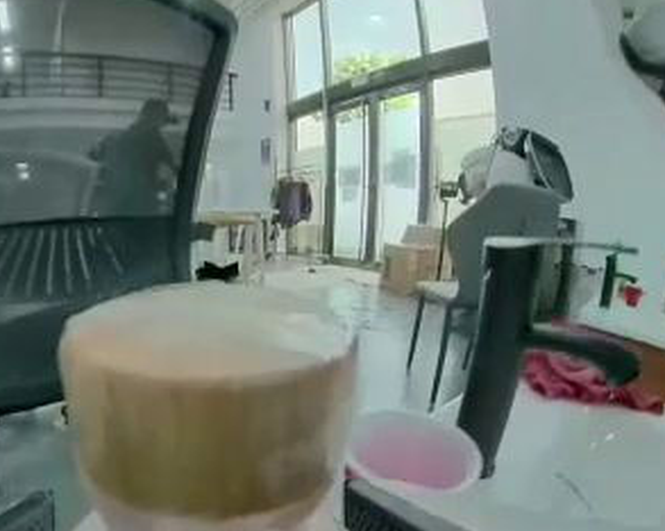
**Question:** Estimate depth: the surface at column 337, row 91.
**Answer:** about 5.01 m

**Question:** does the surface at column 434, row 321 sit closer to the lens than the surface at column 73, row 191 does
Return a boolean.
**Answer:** false

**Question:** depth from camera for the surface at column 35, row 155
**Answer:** about 0.32 m

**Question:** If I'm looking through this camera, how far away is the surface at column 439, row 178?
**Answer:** about 4.35 m

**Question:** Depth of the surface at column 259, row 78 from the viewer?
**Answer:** about 5.48 m

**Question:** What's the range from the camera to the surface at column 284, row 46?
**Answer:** about 5.45 m

